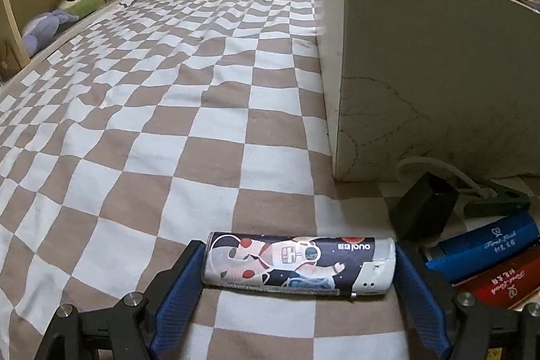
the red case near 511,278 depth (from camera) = 8.6 cm
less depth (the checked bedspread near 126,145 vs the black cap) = the black cap
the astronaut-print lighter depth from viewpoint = 9.8 cm
